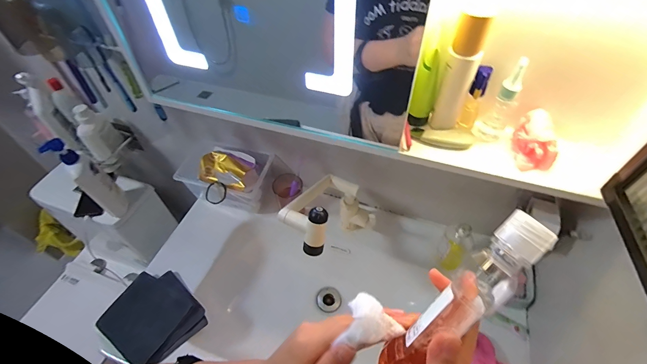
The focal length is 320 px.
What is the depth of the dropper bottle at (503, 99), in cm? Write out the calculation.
Edges: (529, 58), (476, 136)
Real span ≈ 13.3 cm
Span in pixels = √((529 - 476)² + (136 - 58)²) = 94 px
Distance from the camera = focal length · real span / span in pixels = 320 · 13.3 / 94 = 45.3 cm
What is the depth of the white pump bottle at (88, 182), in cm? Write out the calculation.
Edges: (47, 141), (126, 211)
Real span ≈ 28.1 cm
Span in pixels = √((126 - 47)² + (211 - 141)²) = 106 px
Distance from the camera = focal length · real span / span in pixels = 320 · 28.1 / 106 = 84.8 cm
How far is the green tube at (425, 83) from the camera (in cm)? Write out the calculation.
Edges: (433, 49), (416, 127)
Real span ≈ 11.4 cm
Span in pixels = √((433 - 416)² + (127 - 49)²) = 80 px
Distance from the camera = focal length · real span / span in pixels = 320 · 11.4 / 80 = 45.6 cm
